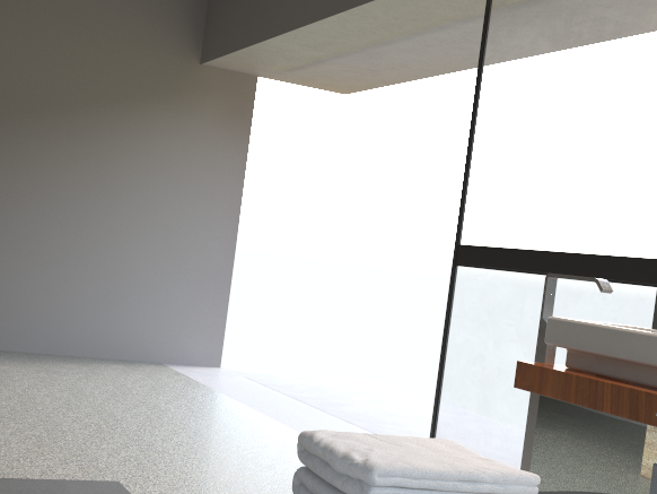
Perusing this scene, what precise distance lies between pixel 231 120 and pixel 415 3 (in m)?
2.86

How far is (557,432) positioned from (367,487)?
1.58 meters

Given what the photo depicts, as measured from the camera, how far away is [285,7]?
6.31 metres

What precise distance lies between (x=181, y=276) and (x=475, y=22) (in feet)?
10.7

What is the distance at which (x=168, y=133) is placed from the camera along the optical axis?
7582mm

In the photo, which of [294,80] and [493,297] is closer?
[493,297]

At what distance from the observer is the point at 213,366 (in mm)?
7833

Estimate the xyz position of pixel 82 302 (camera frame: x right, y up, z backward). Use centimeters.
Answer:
(-183, -41, -734)

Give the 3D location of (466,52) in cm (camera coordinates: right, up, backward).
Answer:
(84, 119, -621)

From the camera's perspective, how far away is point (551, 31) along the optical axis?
9.90 meters

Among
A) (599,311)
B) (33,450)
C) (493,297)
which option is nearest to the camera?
(33,450)

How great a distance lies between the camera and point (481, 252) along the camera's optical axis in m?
4.26

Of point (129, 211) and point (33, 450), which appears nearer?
point (33, 450)

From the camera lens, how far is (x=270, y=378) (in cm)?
763

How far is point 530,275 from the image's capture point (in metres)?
6.47

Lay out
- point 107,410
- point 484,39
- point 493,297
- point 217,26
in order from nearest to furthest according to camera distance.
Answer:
point 484,39 → point 107,410 → point 493,297 → point 217,26

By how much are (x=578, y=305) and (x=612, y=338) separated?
10.7ft

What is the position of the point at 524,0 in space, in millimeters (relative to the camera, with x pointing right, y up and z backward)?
(1966, 2480, -10273)

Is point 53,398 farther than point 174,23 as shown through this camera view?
No

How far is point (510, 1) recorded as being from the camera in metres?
10.4

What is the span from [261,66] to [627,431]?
5.20m

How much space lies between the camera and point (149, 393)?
6.03m

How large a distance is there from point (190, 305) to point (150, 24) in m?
2.16
